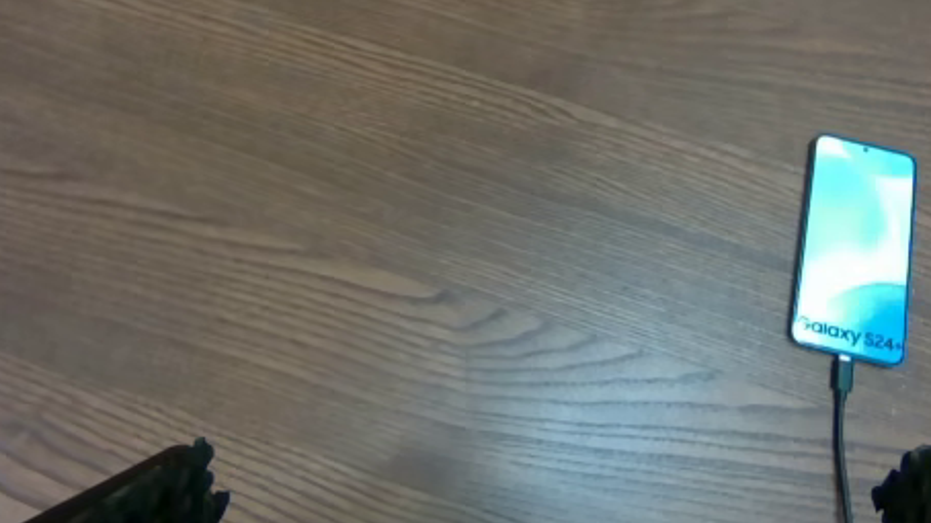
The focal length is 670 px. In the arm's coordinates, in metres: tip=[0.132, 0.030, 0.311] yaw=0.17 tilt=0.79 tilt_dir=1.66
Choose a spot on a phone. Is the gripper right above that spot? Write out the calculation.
Phone: at (856, 236)
Going straight down, the gripper lands at: (484, 477)
Error right in the image ≈ 0.251 m
Error up in the image ≈ 0.159 m
Image right, in the arm's axes = (cos(yaw), sin(yaw)) = (cos(0.17), sin(0.17)) = (0.986, 0.169)
Image up, in the arm's axes = (-sin(yaw), cos(yaw)) = (-0.169, 0.986)
Move = error right × image right + error up × image up = 0.251 × (0.986, 0.169) + 0.159 × (-0.169, 0.986) = (0.221, 0.199) m
Goal = tip + move = (0.132, 0.030) + (0.221, 0.199) = (0.353, 0.229) m
Distance to move = √(0.221² + 0.199²) = 0.297 m
Lined up (within 0.02 m)? 0.297 ≥ 0.02, so no
